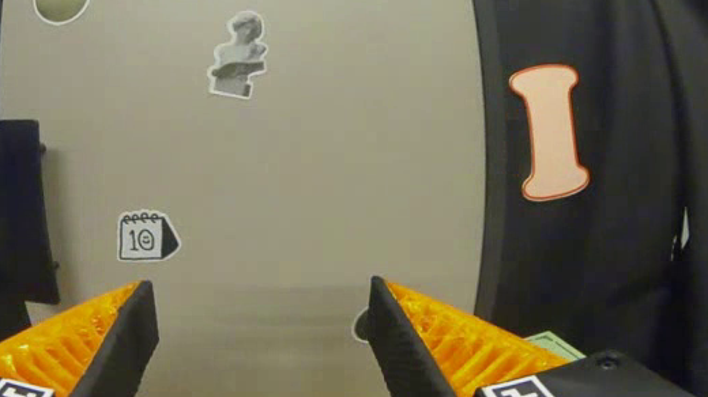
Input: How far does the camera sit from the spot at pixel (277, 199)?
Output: 28.2 centimetres
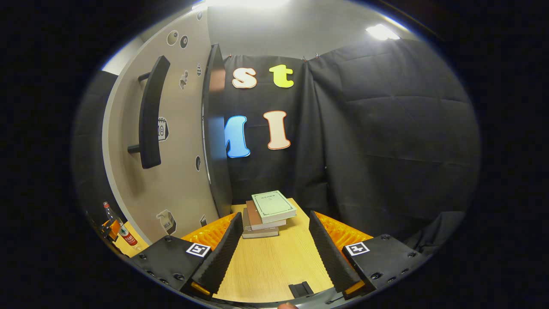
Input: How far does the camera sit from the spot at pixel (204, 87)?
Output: 32.6 centimetres
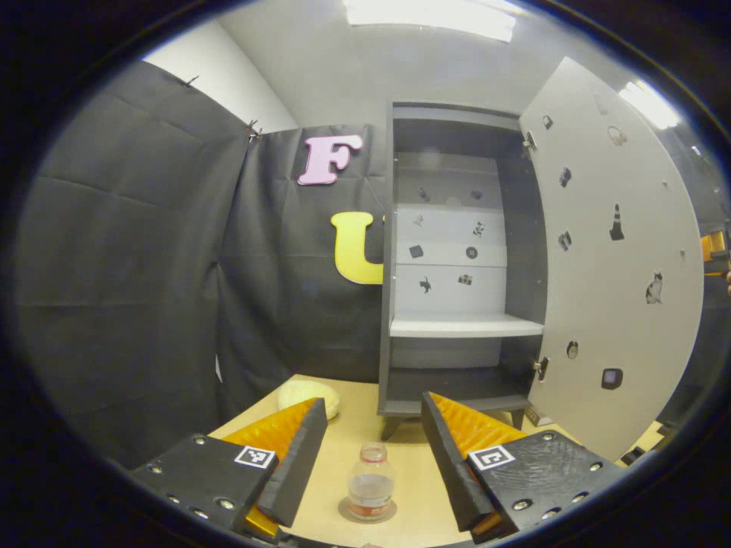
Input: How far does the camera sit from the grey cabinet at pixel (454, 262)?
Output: 74.7 centimetres
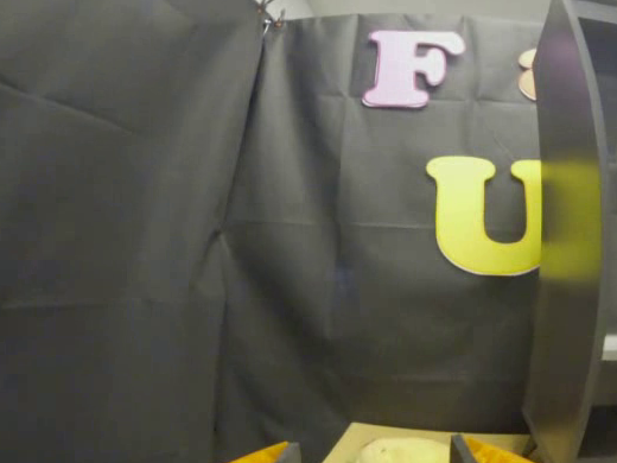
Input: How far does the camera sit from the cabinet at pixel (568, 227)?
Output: 49.3 centimetres
